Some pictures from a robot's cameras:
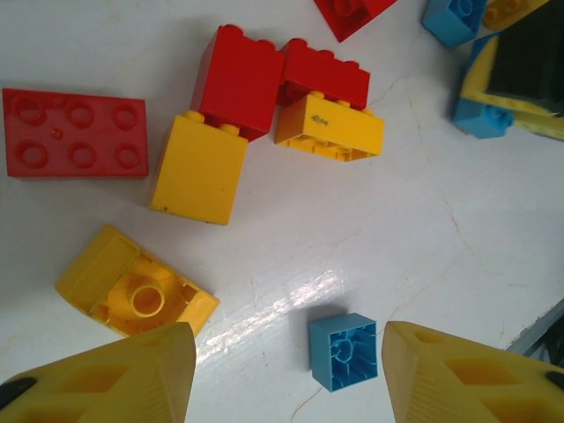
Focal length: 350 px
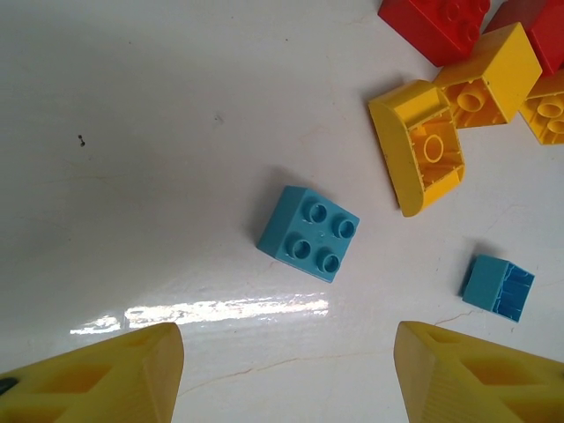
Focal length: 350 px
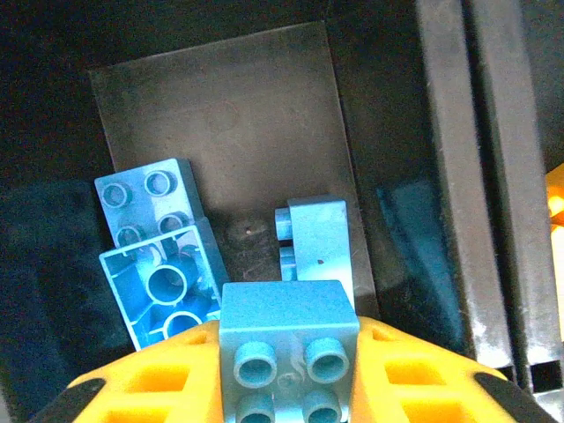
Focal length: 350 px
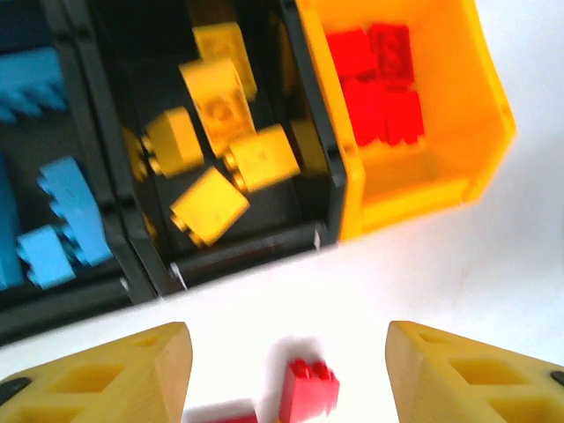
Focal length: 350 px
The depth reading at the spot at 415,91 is 27.8 centimetres.
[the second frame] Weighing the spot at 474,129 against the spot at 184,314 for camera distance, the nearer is the spot at 184,314.
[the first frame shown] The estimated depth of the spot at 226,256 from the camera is 17.8 centimetres.
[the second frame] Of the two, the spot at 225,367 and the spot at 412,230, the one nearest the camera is the spot at 225,367.
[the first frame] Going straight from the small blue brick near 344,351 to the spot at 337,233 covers 6.7 centimetres.
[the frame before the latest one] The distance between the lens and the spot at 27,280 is 8.7 centimetres.
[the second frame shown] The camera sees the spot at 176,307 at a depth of 14.2 centimetres.
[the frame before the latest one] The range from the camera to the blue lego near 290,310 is 8.3 centimetres.
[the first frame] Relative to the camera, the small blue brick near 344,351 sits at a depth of 19.6 centimetres.
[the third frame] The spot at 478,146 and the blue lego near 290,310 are 5.5 centimetres apart.
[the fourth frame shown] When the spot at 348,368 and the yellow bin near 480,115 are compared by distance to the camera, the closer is the yellow bin near 480,115.
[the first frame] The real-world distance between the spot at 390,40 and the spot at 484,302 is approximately 20.8 centimetres.
